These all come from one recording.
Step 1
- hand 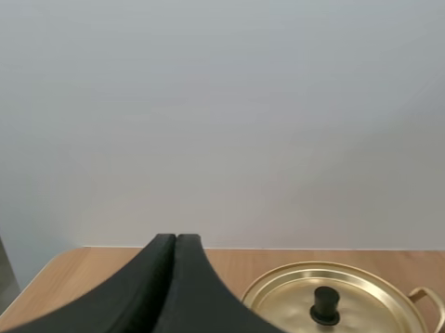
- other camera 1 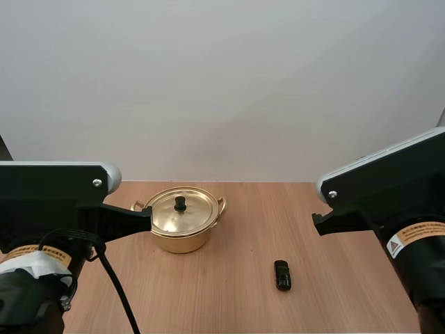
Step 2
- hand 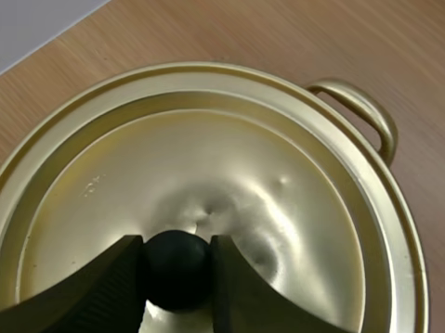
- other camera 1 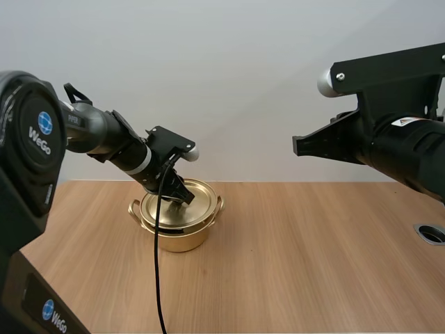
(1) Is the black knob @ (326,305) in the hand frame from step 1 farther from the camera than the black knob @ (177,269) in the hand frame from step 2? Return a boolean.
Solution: true
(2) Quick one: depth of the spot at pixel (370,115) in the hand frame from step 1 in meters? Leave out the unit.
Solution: 0.475
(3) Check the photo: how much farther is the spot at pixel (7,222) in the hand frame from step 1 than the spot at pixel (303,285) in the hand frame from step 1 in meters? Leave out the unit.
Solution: 0.230
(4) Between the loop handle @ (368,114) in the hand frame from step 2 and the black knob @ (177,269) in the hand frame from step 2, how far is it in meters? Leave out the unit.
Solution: 0.095
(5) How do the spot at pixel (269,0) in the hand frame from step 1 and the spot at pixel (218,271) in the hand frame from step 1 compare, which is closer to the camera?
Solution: spot at pixel (269,0) in the hand frame from step 1
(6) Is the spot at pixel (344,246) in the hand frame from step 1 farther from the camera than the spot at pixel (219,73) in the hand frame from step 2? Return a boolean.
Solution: true
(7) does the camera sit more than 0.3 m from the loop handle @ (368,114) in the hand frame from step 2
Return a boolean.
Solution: false
